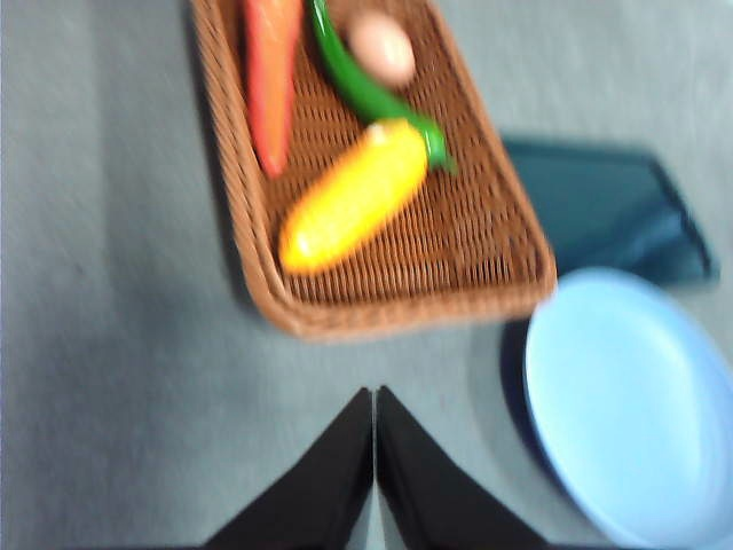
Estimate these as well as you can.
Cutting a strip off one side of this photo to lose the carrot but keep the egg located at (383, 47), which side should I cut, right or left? left
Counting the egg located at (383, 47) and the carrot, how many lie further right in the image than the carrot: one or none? one
